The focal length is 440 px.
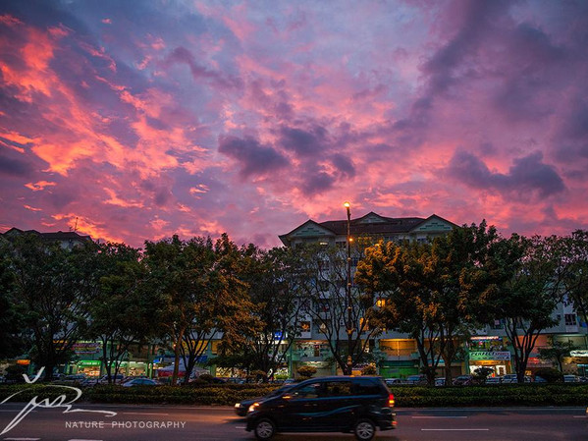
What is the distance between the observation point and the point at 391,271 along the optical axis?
2429cm

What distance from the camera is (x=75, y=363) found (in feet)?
191

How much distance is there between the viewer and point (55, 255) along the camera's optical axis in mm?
31690

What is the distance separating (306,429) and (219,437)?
2.67m

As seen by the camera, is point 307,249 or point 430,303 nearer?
point 430,303

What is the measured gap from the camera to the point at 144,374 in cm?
6570

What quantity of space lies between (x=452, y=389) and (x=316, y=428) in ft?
41.4

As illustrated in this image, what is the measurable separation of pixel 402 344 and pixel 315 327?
11.3 metres

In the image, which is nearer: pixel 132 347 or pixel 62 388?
pixel 62 388

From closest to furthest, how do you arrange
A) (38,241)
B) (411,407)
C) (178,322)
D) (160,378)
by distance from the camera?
(411,407), (178,322), (38,241), (160,378)

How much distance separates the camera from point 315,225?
5787 cm

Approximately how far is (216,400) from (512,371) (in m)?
45.0

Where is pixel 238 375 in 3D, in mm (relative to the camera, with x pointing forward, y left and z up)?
(55656, 7012, -19464)

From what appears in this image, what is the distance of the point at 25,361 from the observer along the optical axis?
5337 cm

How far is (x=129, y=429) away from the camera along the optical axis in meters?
14.2

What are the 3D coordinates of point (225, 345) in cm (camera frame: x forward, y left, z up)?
(2686, 416, -755)

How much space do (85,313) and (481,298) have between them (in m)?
28.2

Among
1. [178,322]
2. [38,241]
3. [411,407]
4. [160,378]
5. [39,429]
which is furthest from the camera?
[160,378]

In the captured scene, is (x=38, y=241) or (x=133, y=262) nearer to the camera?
(x=133, y=262)

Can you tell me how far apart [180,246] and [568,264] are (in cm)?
2700

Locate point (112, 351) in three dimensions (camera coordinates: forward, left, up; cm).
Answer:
(3942, 1612, -1160)

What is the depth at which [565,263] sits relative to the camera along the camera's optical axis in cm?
3201

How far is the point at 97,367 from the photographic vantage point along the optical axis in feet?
204
